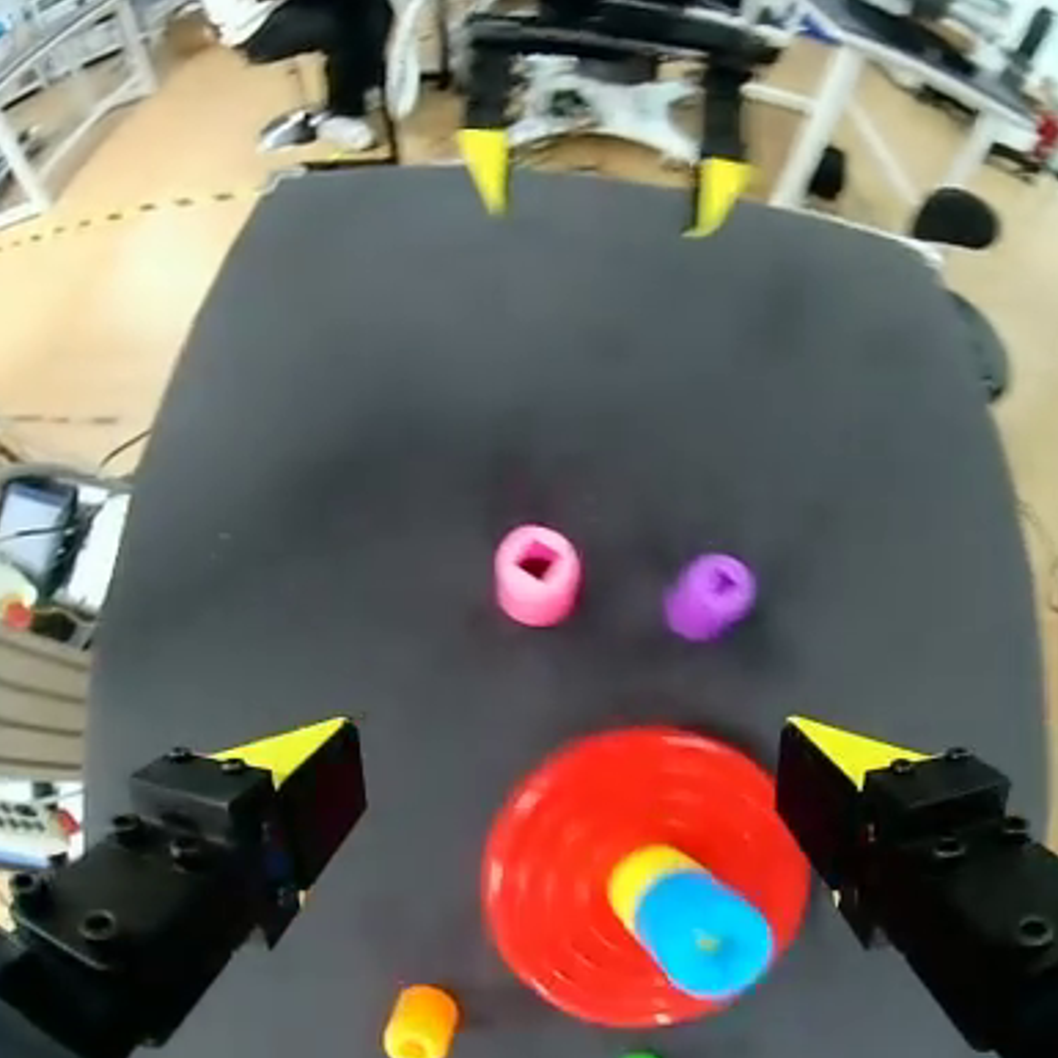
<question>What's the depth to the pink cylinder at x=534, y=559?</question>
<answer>28.3 centimetres</answer>
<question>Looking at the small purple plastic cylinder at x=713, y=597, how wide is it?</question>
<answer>3.6 centimetres</answer>
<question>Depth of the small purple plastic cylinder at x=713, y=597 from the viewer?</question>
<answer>27.8 centimetres</answer>
